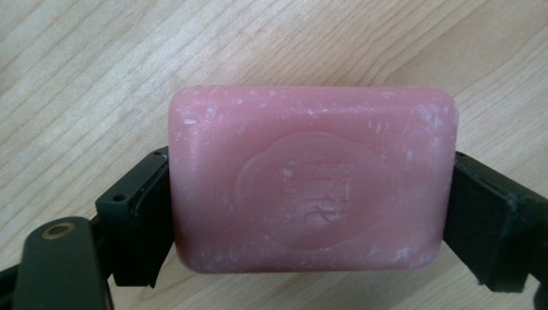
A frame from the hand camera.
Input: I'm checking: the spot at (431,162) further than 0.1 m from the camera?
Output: nope
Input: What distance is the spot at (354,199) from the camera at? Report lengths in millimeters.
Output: 68
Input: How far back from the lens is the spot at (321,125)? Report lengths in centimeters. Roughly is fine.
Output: 6
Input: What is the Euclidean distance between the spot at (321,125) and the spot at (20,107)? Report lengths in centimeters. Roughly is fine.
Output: 10
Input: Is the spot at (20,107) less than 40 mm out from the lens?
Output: nope
